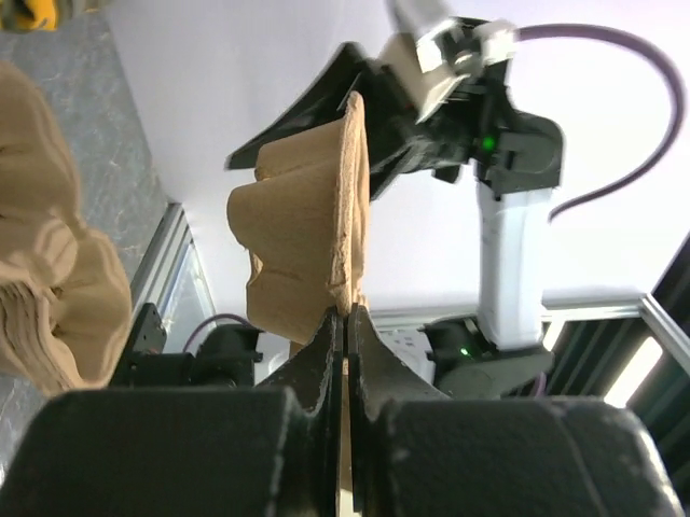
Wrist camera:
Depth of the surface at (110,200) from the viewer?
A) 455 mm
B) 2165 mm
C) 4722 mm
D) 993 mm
A
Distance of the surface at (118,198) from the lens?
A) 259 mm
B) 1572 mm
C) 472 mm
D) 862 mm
C
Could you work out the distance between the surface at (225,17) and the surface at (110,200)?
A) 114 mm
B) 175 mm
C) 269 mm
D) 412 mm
C
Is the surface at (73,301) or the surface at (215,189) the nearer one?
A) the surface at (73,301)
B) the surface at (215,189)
A
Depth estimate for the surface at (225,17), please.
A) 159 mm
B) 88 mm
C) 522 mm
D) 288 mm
C
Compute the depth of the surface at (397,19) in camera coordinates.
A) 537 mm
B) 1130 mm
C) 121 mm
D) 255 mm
D
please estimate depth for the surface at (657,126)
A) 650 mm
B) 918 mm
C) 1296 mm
A
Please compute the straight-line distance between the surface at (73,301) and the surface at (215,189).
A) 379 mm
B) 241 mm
A
